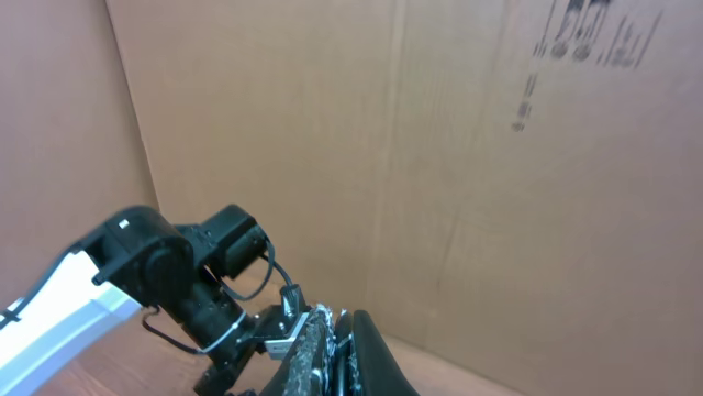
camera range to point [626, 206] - 0.47 m.
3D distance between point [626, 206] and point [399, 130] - 0.33 m.
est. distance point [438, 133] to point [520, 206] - 0.16 m.
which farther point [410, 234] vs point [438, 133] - Point [410, 234].
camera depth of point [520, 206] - 0.54 m.
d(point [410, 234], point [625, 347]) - 0.38 m.
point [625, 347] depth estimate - 0.56 m.
